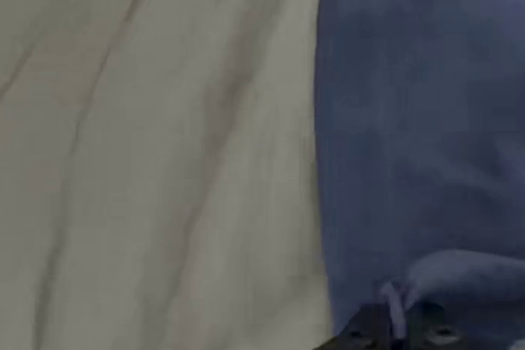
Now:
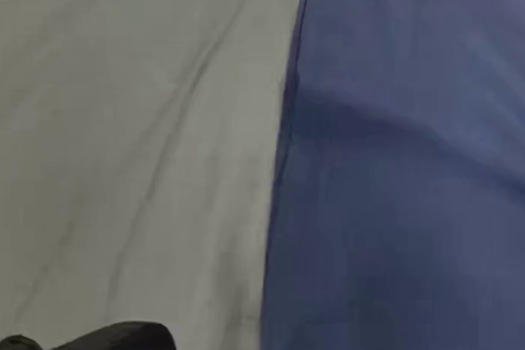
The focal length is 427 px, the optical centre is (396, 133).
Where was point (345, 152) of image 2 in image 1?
out of view
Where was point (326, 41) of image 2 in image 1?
out of view
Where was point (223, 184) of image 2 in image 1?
out of view
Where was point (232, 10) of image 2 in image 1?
out of view
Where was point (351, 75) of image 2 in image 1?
out of view
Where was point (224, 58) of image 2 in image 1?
out of view
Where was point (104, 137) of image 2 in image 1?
out of view
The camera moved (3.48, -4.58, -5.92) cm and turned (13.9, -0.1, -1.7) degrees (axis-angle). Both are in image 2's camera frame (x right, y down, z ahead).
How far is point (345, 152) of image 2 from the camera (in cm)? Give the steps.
In image 1: out of view, so can't triangulate
Estimated depth ≈ 26.2 cm
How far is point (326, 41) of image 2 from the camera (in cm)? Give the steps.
In image 1: out of view, so can't triangulate
Estimated depth ≈ 31.6 cm
